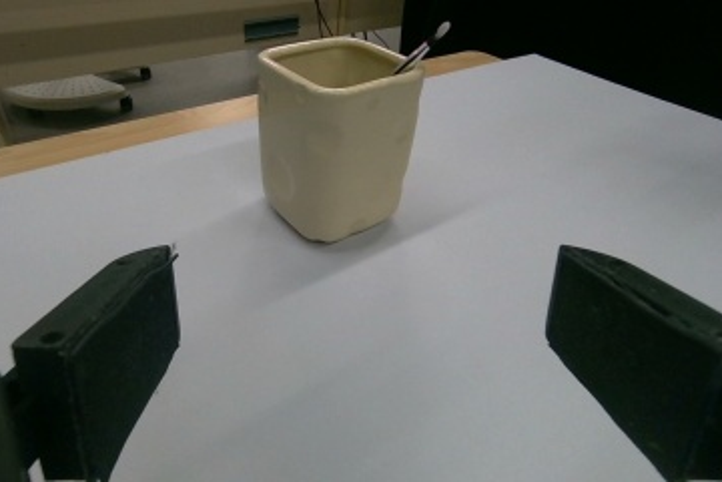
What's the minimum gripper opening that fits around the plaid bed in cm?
Not found.

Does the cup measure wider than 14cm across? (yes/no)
No.

